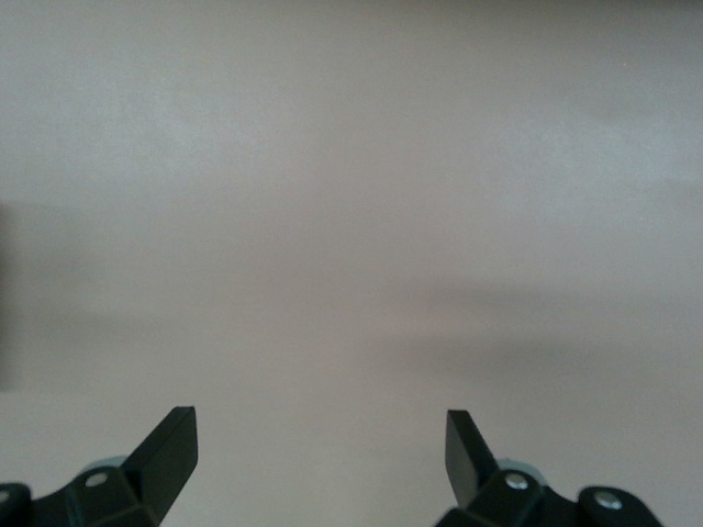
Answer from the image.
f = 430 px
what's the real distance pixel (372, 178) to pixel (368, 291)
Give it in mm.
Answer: 145 millimetres
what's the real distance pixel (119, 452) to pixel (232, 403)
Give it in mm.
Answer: 175 millimetres
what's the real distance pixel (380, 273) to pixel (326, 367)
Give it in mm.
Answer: 145 millimetres
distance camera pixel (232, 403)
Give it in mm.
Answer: 575 millimetres
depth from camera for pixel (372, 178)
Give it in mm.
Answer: 532 millimetres
